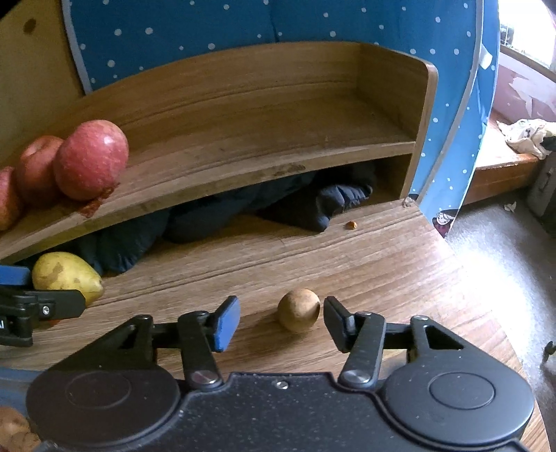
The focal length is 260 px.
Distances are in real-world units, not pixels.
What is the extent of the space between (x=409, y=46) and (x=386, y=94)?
78mm

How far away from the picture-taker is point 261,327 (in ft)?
0.563

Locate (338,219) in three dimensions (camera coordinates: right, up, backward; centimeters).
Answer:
(5.3, 1.8, -22.6)

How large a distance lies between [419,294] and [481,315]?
0.062 meters

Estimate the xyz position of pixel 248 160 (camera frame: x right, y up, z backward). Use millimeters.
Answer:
(-21, 56, -180)

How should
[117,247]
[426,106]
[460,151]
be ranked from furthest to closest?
[460,151], [117,247], [426,106]

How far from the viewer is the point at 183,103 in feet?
0.667

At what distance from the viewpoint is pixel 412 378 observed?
0.052 meters

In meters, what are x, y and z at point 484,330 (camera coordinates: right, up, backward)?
(0.162, -0.070, -0.149)

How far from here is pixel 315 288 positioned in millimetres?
188

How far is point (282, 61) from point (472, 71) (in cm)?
21.3

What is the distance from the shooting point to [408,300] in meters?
0.174

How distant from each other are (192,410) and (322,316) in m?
0.139

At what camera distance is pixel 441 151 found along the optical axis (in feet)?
0.916

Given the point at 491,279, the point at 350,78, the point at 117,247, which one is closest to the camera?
the point at 117,247

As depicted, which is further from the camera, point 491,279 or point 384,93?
point 491,279

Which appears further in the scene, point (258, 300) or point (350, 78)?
point (350, 78)

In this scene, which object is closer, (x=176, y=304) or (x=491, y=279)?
(x=176, y=304)

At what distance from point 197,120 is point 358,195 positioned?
16.0 centimetres

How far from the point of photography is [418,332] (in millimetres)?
76

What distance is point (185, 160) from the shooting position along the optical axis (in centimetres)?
18.6

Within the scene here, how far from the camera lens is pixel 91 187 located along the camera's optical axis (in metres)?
0.151

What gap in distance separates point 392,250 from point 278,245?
0.309 feet
